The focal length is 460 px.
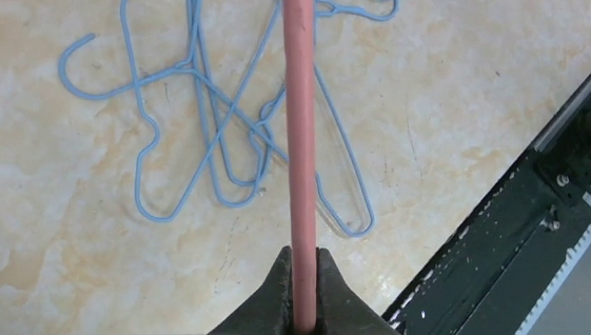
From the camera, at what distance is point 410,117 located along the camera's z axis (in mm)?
482

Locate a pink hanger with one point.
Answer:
[300, 105]

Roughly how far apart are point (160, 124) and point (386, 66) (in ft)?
0.78

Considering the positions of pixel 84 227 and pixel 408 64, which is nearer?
pixel 84 227

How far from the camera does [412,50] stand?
0.50 meters

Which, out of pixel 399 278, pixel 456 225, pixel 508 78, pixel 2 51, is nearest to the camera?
pixel 2 51

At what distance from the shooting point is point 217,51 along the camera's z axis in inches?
17.01

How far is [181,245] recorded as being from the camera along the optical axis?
0.39m

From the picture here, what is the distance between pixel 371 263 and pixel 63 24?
345 millimetres

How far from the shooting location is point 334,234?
429 mm

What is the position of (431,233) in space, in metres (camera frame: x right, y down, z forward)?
(0.140, 0.068, 0.460)

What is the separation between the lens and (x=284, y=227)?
41.6 cm

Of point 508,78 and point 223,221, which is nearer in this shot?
point 223,221

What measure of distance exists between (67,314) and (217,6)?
299 mm

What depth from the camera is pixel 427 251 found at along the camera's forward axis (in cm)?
45.4

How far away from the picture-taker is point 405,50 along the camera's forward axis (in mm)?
497

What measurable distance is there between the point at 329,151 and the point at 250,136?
79 millimetres

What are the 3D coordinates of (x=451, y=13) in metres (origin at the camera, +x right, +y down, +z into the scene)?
(0.178, -0.175, 0.526)
